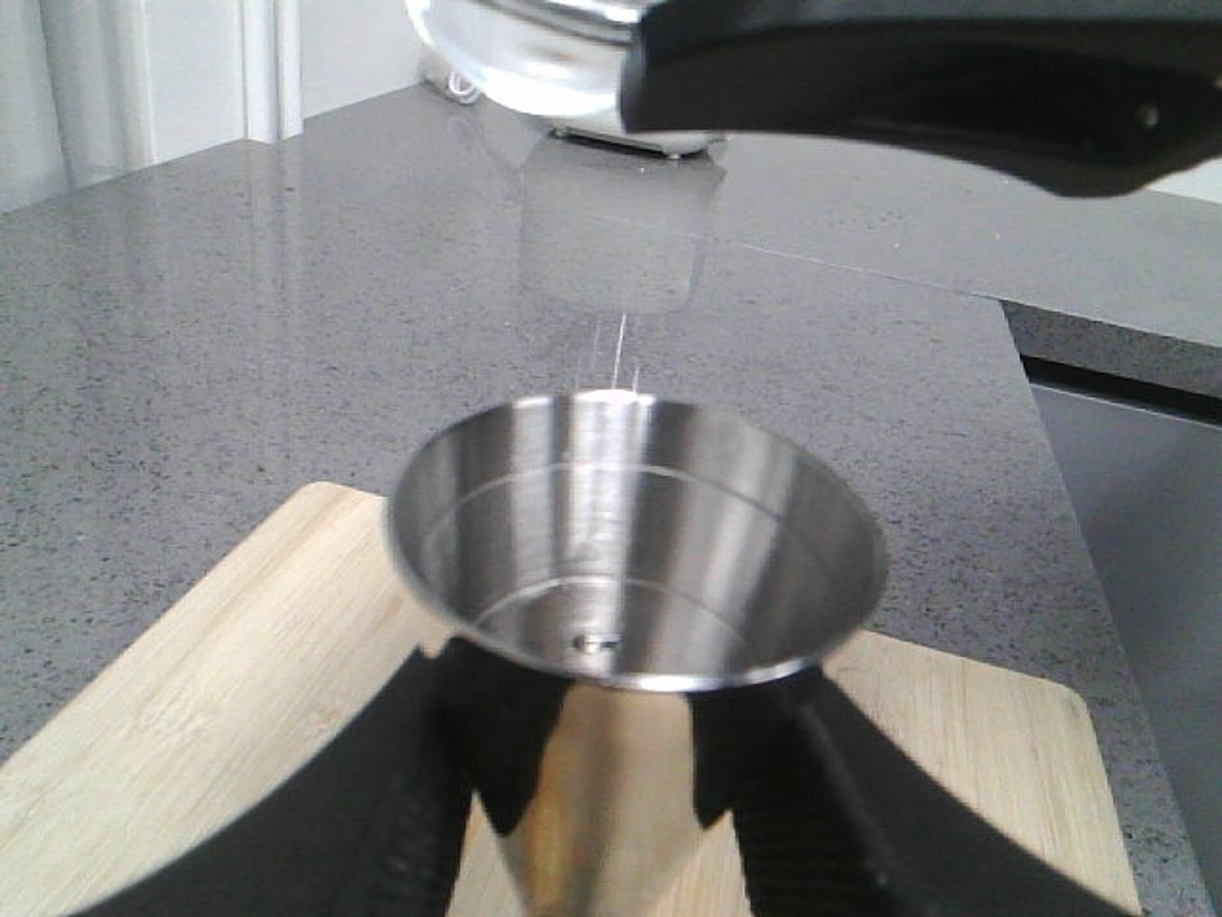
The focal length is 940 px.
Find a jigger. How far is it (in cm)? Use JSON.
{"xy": [634, 562], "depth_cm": 11.8}
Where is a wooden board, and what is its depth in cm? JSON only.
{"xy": [291, 635], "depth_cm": 28.4}
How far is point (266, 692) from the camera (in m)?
0.263
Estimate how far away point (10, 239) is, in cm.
54.7
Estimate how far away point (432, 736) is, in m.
0.086
